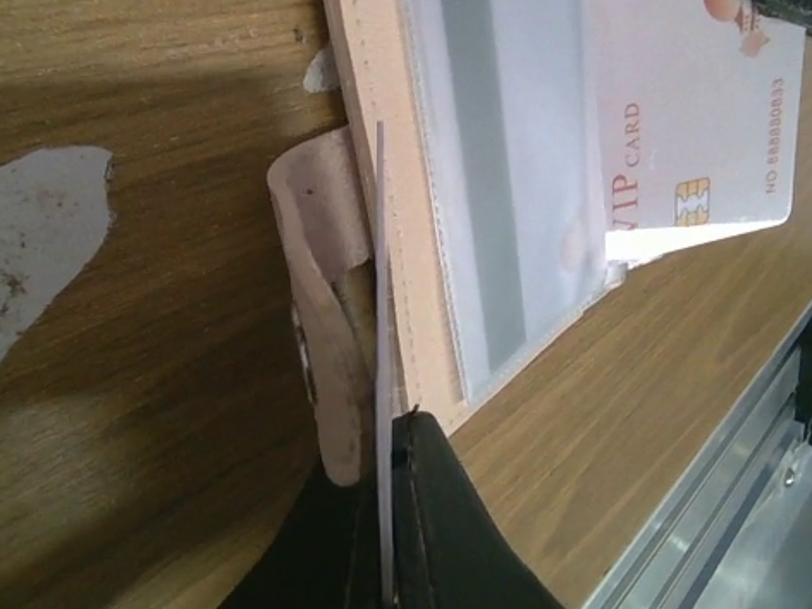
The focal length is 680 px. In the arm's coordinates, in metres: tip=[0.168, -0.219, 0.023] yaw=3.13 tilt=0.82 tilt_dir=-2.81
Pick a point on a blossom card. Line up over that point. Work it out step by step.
Blossom card: pixel (697, 86)
Going straight down, the gripper lands at: (312, 414)
Offset right in the image ≈ 0.088 m
Offset up in the image ≈ 0.049 m
Image right, in the arm's axes = (cos(yaw), sin(yaw)) = (cos(3.13), sin(3.13)) = (-1.000, 0.012)
Image up, in the arm's axes = (-sin(yaw), cos(yaw)) = (-0.012, -1.000)
Move = offset right * image right + offset up * image up = 0.088 * (-1.000, 0.012) + 0.049 * (-0.012, -1.000) = (-0.089, -0.048) m
Goal = tip + move = (0.168, -0.219) + (-0.089, -0.048) = (0.079, -0.267) m
Distance to move = sqrt((-0.089)^2 + (-0.048)^2) = 0.101 m
Lined up before moving (within 0.02 m)? 0.101 >= 0.02, so no
